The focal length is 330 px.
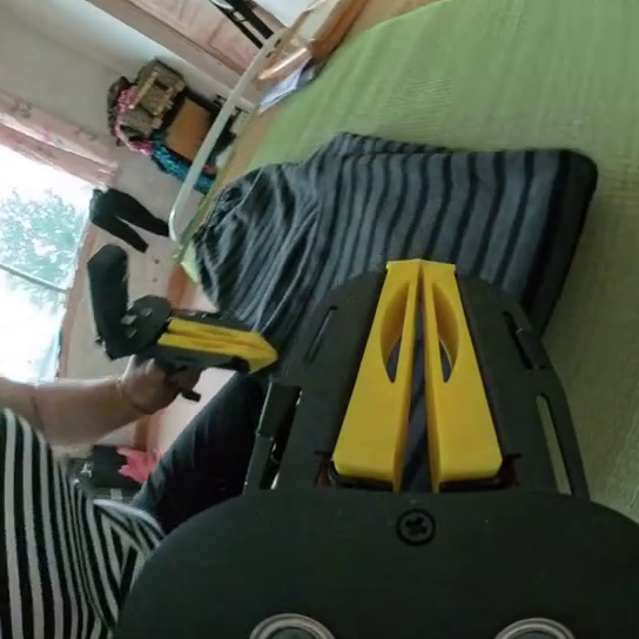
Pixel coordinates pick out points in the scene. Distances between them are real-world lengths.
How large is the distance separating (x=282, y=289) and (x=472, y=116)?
380mm

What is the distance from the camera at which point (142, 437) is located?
143.80 inches

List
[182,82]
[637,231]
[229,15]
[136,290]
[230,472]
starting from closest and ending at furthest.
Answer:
[637,231], [230,472], [229,15], [182,82], [136,290]

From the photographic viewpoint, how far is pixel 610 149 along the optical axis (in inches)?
7.71

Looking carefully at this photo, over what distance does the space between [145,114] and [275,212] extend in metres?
2.401

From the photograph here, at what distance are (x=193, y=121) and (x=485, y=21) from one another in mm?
2830

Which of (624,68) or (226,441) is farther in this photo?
(226,441)

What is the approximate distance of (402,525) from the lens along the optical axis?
5.0 cm

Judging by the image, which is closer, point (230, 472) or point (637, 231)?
point (637, 231)

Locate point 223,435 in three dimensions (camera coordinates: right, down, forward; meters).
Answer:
(-0.164, 0.188, 0.541)

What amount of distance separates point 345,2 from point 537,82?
2.596ft

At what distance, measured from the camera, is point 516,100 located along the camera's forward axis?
0.292 metres

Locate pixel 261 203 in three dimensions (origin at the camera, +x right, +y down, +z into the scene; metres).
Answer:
(-0.135, -0.243, 0.702)

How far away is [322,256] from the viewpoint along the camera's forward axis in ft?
1.585

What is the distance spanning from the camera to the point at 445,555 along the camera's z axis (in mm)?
44

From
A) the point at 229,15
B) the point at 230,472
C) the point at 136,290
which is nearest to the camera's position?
the point at 230,472

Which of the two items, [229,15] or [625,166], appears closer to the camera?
[625,166]

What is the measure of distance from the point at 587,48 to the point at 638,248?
28.4 centimetres

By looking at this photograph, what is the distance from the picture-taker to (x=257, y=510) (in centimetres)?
5.6

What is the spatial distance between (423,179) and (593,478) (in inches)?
13.18

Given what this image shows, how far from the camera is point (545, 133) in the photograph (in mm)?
255

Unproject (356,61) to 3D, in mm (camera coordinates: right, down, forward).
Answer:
(48, -603, 641)

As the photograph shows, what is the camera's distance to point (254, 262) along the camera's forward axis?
66.2cm
